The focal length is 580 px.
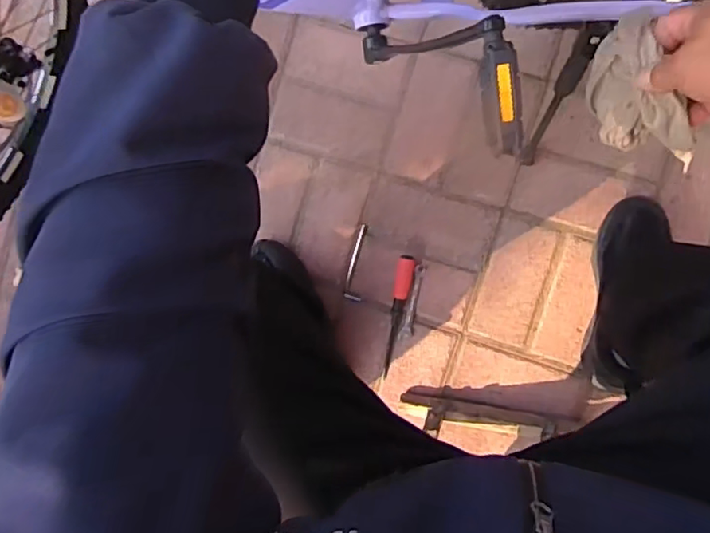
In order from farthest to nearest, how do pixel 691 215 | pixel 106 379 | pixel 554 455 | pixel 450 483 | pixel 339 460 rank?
pixel 691 215, pixel 554 455, pixel 339 460, pixel 450 483, pixel 106 379

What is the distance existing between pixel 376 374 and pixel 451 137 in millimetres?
386

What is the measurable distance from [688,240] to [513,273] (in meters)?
0.249

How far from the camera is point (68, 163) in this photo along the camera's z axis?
0.912 ft

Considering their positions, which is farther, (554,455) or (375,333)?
(375,333)

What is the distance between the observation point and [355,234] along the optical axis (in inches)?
36.16

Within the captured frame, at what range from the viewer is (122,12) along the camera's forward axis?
0.901ft

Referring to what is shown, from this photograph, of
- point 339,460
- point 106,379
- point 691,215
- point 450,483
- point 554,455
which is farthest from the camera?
point 691,215

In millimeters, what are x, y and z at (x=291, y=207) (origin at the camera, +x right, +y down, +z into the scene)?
(-103, -95, 937)

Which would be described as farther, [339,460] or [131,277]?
[339,460]

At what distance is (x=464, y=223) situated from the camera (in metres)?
0.894

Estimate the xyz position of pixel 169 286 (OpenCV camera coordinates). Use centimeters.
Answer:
(-8.6, 0.9, 26.9)

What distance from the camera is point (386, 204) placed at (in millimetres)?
908

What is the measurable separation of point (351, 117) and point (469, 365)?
1.408 ft

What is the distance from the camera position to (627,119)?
514 millimetres

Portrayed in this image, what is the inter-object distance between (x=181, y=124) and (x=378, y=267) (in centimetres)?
64.7

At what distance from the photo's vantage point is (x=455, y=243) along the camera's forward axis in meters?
0.897

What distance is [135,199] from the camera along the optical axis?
273mm

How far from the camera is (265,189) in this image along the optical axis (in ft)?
3.072

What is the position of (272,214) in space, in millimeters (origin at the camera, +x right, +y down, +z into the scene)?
(-134, -85, 941)

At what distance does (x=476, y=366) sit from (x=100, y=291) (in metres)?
0.718

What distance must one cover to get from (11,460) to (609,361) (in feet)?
2.415
